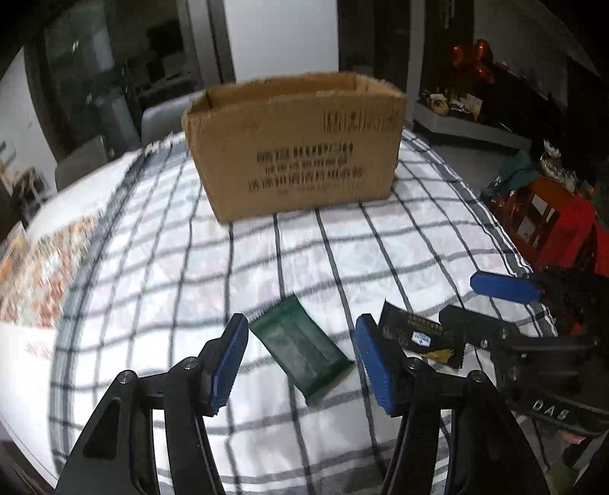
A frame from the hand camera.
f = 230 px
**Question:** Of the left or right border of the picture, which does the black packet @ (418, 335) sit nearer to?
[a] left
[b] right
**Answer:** b

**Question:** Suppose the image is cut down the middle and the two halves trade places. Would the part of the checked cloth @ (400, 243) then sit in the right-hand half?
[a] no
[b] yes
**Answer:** a

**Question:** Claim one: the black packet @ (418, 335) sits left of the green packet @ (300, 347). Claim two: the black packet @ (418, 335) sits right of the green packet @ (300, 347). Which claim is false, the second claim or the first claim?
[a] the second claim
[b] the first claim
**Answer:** b

